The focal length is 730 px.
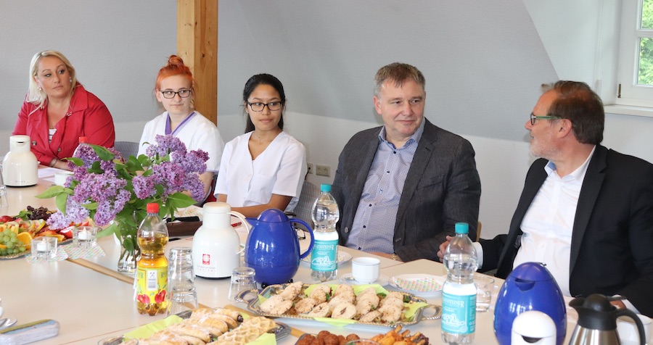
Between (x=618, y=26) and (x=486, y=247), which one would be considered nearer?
(x=486, y=247)

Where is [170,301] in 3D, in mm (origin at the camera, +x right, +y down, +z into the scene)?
(-386, 318, 1815)

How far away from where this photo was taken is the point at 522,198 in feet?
8.45

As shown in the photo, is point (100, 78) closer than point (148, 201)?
No

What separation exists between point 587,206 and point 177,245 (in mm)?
1327

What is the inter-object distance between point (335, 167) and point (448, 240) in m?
3.35

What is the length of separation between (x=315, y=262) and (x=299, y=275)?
86 millimetres

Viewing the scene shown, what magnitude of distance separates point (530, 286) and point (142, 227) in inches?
38.6

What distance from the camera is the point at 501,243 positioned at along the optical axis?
8.63 feet

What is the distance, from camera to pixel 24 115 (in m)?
4.36

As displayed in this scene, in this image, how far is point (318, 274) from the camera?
2105mm

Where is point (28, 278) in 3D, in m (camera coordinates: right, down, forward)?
(-0.85, 0.30, 2.11)

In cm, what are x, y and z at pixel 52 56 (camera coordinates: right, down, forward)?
(-161, -68, 432)

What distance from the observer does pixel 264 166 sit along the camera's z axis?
3.42 metres

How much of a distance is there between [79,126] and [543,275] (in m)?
3.35

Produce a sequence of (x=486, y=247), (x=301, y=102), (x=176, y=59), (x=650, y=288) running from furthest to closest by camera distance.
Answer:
(x=301, y=102)
(x=176, y=59)
(x=486, y=247)
(x=650, y=288)

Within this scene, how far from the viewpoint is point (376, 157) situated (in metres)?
3.05

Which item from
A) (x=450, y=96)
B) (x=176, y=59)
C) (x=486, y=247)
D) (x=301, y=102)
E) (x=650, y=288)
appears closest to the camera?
(x=650, y=288)

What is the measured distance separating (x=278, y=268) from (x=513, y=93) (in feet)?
8.99

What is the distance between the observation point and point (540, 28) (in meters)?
3.85

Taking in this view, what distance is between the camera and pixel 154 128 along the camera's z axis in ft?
12.9

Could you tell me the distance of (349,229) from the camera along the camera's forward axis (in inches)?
119

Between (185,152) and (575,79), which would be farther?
(575,79)
